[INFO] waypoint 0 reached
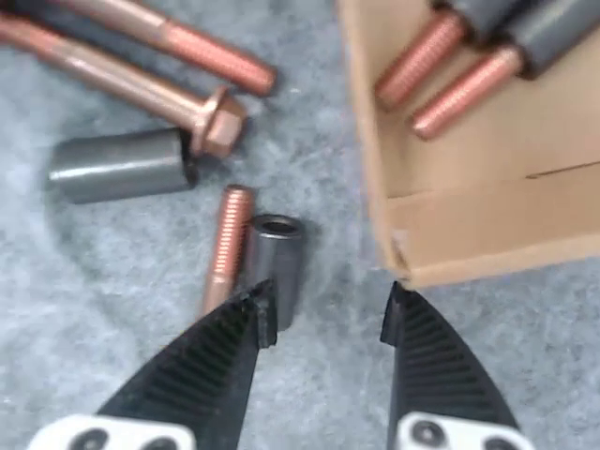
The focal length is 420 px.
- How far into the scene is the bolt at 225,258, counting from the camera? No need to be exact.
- 137 mm
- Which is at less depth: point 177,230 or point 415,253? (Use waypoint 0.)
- Point 415,253
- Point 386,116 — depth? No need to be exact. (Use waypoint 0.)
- 131 mm
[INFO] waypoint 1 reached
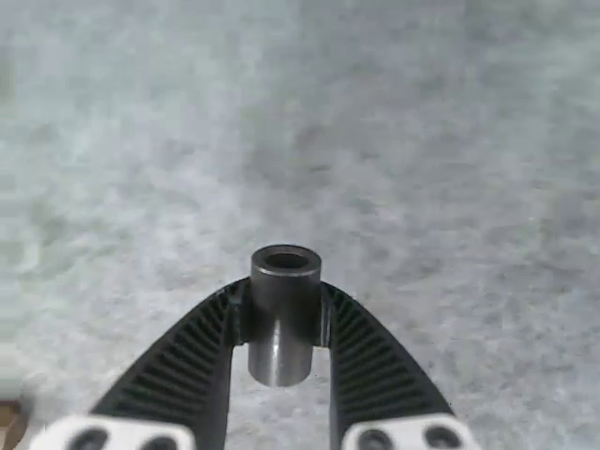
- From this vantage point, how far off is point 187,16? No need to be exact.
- 121 mm
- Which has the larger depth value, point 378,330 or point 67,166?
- Point 67,166
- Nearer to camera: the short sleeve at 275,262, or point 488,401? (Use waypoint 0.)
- Point 488,401
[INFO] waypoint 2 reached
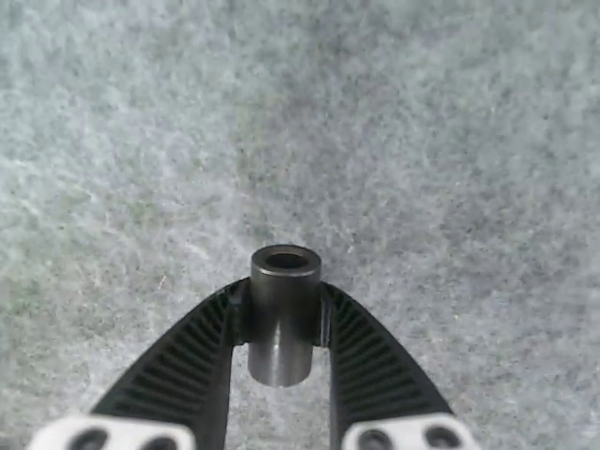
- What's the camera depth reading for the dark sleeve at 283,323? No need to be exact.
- 111 mm
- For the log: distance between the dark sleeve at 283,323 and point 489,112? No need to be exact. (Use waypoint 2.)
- 83 mm
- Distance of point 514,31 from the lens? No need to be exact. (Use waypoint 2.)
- 116 mm
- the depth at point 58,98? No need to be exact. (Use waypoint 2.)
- 125 mm
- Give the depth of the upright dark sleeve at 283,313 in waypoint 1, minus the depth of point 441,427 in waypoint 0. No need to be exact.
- 36 mm
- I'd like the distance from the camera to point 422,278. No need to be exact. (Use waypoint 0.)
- 108 mm
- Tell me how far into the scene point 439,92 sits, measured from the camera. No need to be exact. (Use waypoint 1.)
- 125 mm
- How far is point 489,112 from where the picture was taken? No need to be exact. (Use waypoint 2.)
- 121 mm
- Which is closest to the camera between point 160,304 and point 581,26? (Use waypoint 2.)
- Point 581,26
